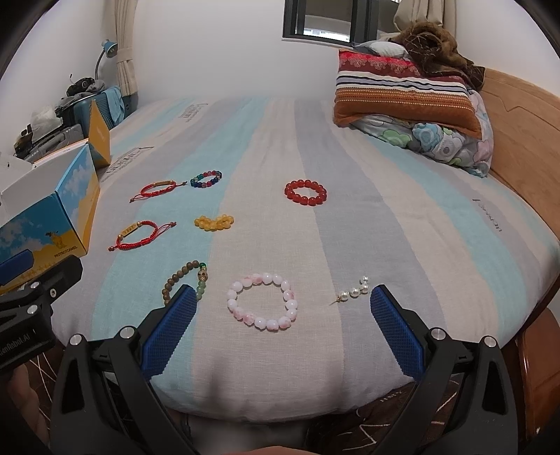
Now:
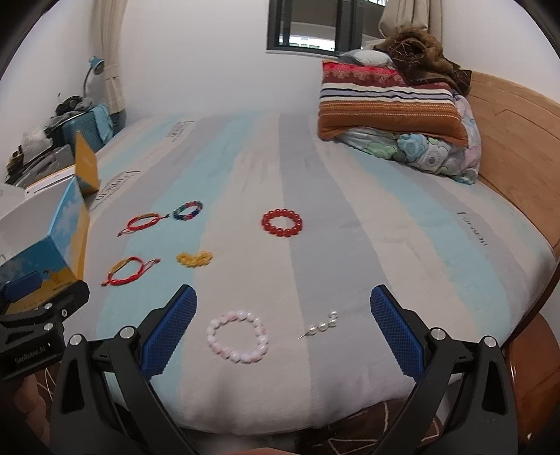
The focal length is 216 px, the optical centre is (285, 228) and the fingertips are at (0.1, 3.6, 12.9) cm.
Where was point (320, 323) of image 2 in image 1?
[351, 289]
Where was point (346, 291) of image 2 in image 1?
[375, 259]
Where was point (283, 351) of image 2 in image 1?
[313, 318]
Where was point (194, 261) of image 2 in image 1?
[213, 225]
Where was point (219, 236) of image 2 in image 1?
[241, 202]
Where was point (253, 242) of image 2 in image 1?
[276, 208]
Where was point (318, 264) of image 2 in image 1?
[345, 232]
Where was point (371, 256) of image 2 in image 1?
[396, 228]
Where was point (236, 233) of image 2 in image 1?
[258, 200]
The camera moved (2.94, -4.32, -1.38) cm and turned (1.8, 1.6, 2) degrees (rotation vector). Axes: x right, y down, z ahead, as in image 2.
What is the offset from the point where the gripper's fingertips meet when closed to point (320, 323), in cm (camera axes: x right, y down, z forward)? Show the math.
Match in image 1: (351, 289)
Lens distortion: too large to triangulate
Depth ≈ 25.1 cm
Right of the camera ≈ 4.3 cm
Down from the camera ≈ 12.1 cm
Offset = (right, down, depth) − fingertips = (4.3, 12.1, 25.1) − (0.1, 3.6, 12.9) = (4.2, 8.5, 12.2) cm
Would the fingertips close on that exact spot? no
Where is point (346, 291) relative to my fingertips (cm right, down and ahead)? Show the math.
Match in image 1: (375, 259)
Lens distortion: too large to triangulate
Depth ≈ 29.2 cm
Right of the camera ≈ 8.7 cm
Down from the camera ≈ 9.1 cm
Offset = (right, down, depth) − fingertips = (8.7, 9.1, 29.2) − (0.1, 3.6, 12.9) = (8.6, 5.5, 16.3) cm
Would the fingertips close on that exact spot? no
